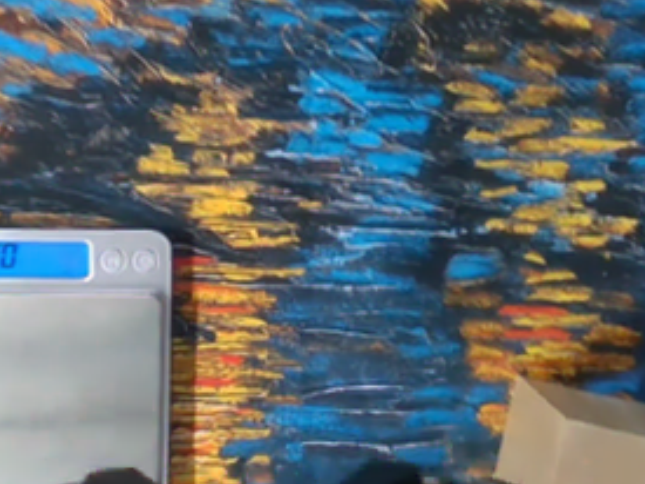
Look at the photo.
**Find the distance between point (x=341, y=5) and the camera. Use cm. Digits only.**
40.9

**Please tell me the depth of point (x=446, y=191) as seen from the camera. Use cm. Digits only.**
42.1

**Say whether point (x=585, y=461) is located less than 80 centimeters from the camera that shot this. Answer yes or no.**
Yes

